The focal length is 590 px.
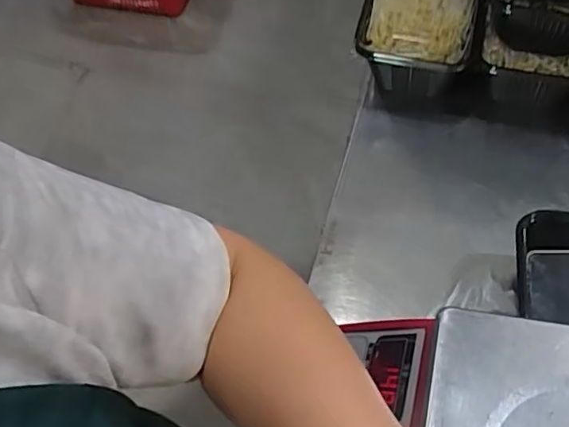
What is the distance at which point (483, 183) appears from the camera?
59.2 centimetres

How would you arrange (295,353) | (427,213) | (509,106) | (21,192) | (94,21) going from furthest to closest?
(94,21) > (509,106) > (427,213) > (295,353) > (21,192)

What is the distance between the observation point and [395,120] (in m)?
0.660

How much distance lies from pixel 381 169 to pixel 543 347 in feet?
0.973

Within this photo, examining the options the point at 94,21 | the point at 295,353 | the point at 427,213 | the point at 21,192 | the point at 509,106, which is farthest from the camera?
the point at 94,21

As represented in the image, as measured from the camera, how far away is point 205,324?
32.9 cm

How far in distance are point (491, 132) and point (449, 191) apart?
95 mm

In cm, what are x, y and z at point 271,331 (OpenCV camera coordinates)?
(-0.5, 6.2, 30.8)

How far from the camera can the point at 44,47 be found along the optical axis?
2.052 m

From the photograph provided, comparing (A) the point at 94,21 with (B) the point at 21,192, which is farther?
(A) the point at 94,21

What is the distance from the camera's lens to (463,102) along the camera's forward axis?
26.07 inches

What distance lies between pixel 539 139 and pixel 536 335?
0.311m

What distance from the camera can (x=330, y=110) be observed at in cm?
189.8

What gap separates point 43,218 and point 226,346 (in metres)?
0.106

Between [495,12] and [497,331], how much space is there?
0.349m

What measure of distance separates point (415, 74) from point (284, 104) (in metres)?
1.269

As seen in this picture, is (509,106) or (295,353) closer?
(295,353)

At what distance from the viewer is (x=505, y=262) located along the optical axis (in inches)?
21.03

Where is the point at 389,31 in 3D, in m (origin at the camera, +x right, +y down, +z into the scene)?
(0.115, -0.189, 0.644)

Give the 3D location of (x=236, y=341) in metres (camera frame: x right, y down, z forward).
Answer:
(-0.023, 0.067, 0.311)

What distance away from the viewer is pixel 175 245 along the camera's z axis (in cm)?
31.4

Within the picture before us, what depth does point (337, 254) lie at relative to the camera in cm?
56.5

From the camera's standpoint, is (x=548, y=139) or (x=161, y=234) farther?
(x=548, y=139)
